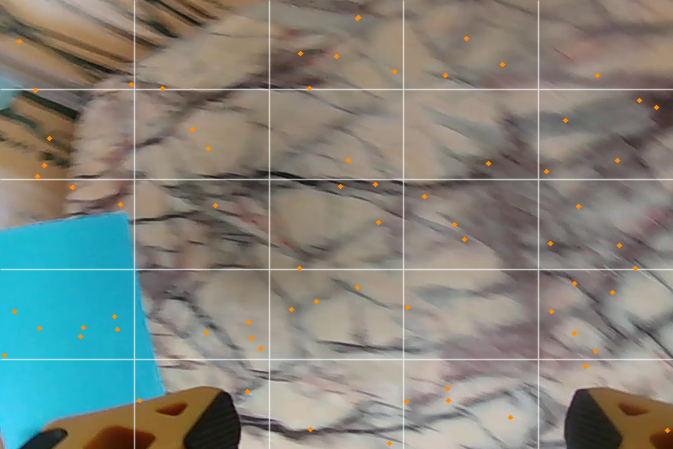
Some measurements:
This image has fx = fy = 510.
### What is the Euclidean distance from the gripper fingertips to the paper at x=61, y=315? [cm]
Distance from the fingertips to the paper at x=61, y=315: 18.2 centimeters.

